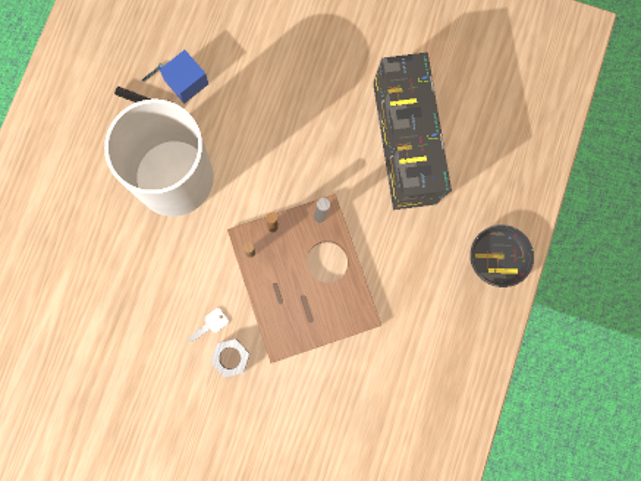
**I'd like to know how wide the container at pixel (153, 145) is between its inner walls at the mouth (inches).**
around 3.0 inches

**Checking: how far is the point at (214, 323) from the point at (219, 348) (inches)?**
around 1.1 inches

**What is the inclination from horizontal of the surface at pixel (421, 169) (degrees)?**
around 0 deg

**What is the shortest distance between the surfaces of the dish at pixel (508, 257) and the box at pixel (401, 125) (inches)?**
around 1.9 inches

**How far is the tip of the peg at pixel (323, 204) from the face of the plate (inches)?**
around 2.7 inches

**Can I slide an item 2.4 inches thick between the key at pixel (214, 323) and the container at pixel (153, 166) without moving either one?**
yes

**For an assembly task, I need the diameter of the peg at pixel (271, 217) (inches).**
around 0.4 inches

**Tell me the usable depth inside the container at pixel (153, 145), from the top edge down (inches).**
around 4.7 inches

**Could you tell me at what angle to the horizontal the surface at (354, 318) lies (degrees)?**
around 0 deg

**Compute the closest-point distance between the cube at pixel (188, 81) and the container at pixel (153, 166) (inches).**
around 1.4 inches

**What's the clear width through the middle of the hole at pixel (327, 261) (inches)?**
around 1.6 inches

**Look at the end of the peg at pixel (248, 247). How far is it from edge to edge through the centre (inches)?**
around 0.4 inches

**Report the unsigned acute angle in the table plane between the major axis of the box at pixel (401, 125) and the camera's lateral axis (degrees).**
around 82 deg

